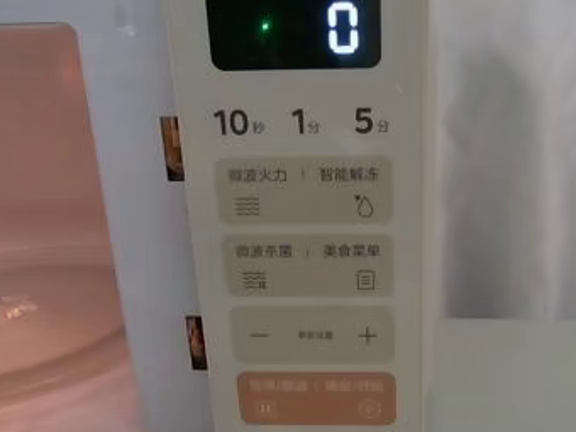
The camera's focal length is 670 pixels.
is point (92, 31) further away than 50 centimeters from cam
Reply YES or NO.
NO
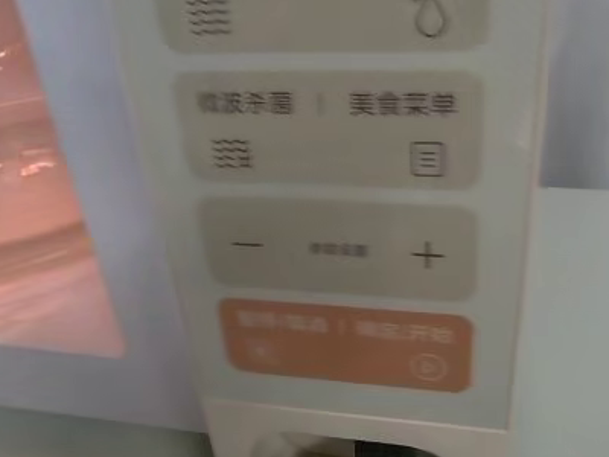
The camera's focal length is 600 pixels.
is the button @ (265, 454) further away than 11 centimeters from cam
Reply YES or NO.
YES
